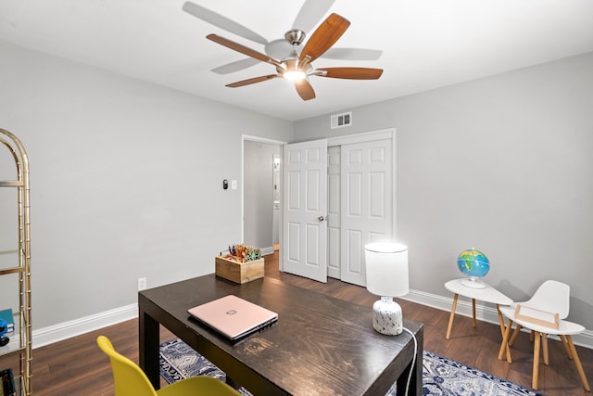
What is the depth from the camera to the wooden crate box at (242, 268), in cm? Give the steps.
Opposite edges: (214, 269), (264, 271)
True size across the line of sight ≈ 30.5 cm
Size in pixels = √((264 − 214)² + (271 − 269)²) = 50 px
Focal length ≈ 270 px
Distance from the camera = focal length × true size / size in pixels = 270 × 30.5 / 50 = 164.7 cm
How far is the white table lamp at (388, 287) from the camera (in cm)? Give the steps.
Opposite edges: (385, 241), (390, 335)
True size across the line of sight ≈ 39.7 cm
Size in pixels = √((390 − 385)² + (335 − 241)²) = 94 px
Distance from the camera = focal length × true size / size in pixels = 270 × 39.7 / 94 = 114.0 cm
